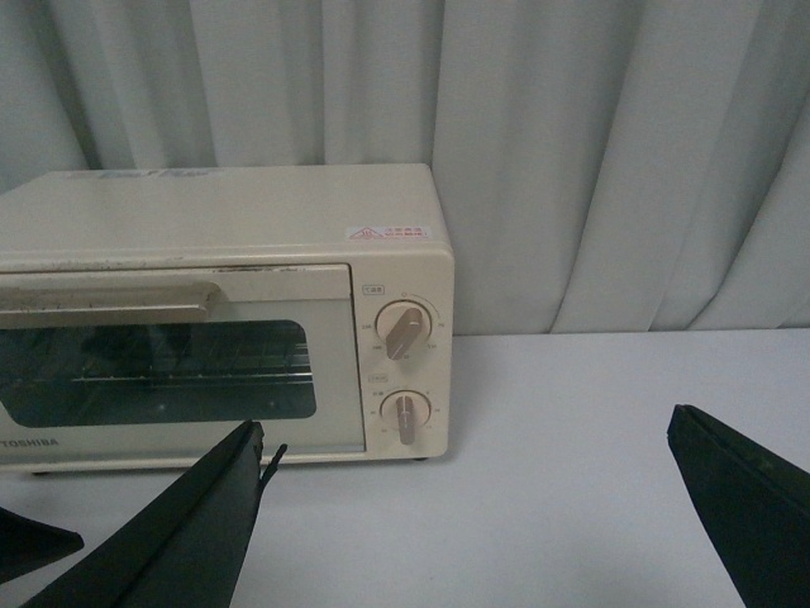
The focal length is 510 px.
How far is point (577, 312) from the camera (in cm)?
57.1
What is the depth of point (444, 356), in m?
0.345
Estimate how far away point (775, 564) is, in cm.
7.6
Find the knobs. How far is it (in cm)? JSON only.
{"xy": [405, 332], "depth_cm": 32.3}
